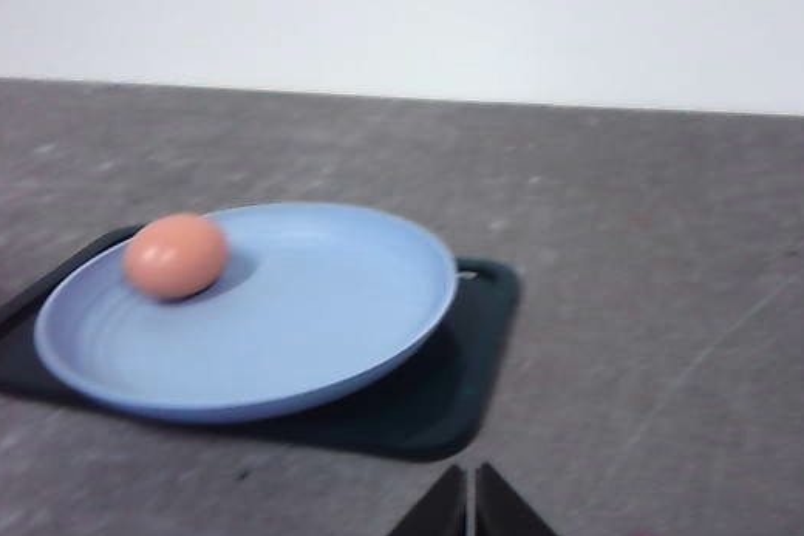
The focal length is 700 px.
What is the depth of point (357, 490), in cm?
28.2
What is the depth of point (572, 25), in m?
0.680
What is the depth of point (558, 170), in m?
0.571
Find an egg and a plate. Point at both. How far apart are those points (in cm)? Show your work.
Egg: pixel (173, 258), depth ≈ 36.6 cm
Plate: pixel (328, 292), depth ≈ 39.2 cm
Difference in the image plane ≈ 7.7 cm
Depth difference = 39.2 - 36.6 = 2.6 cm
Total distance = √(difference in the image plane² + depth difference²) = √(7.7² + 2.6²) = 8.1 cm
